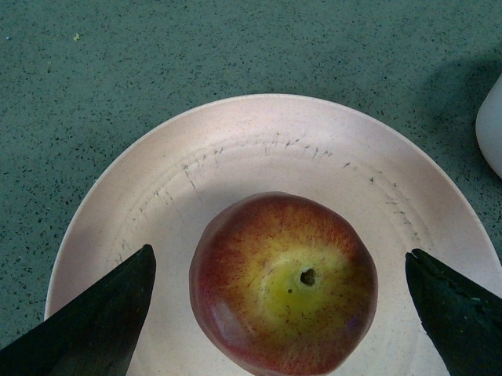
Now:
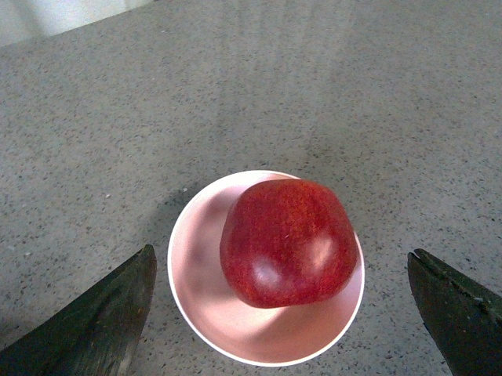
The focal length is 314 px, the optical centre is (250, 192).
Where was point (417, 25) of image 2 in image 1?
out of view
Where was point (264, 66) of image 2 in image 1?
out of view
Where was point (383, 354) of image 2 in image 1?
out of view
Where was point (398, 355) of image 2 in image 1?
out of view
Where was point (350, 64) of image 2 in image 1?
out of view
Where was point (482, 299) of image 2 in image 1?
on the gripper
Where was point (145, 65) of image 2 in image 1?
out of view
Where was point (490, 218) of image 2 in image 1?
out of view
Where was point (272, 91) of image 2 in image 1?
out of view
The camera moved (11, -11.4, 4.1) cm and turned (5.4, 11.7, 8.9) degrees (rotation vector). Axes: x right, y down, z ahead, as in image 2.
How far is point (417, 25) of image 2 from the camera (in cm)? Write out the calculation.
In image 1: out of view, so can't triangulate
Estimated depth: about 41.4 cm
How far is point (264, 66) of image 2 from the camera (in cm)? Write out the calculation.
In image 1: out of view, so can't triangulate
Estimated depth: about 33.5 cm
